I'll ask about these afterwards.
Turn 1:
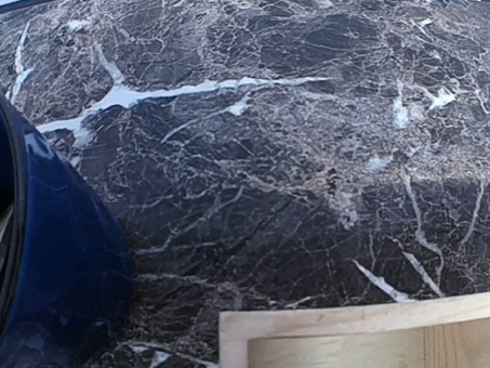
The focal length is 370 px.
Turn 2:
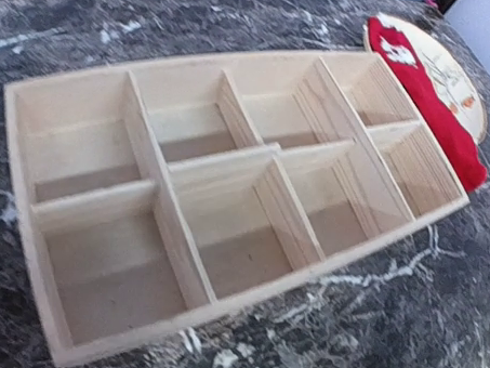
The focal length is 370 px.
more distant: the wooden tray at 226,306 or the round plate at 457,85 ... The round plate
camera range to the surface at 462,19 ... 0.63m
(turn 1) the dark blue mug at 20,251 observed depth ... 0.06m
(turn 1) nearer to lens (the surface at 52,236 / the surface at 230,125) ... The surface at 52,236
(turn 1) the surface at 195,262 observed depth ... 0.14m
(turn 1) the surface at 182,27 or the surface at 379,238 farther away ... The surface at 182,27
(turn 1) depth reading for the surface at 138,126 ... 0.16m
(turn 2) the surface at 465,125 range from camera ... 0.40m
